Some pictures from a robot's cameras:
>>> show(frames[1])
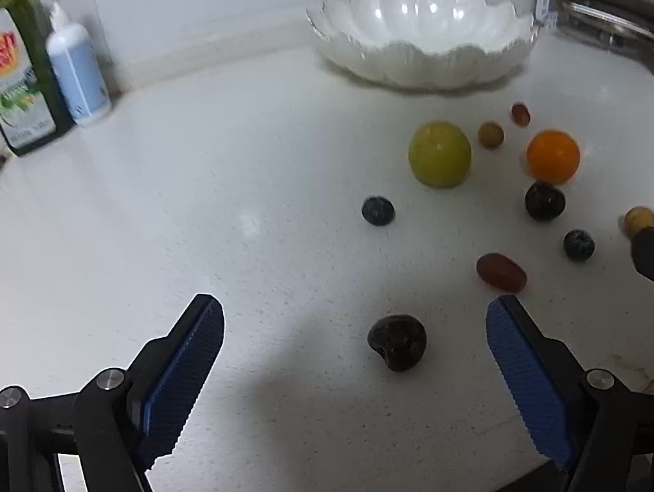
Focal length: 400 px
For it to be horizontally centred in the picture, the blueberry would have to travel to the left.
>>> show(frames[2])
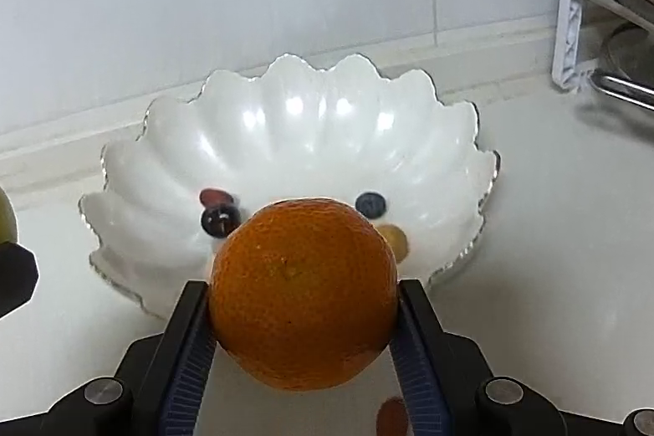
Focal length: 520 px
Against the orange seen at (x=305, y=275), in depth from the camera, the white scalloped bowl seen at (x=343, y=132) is farther.
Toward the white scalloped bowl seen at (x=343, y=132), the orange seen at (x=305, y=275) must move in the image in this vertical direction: up.
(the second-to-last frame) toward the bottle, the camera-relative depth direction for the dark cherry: farther
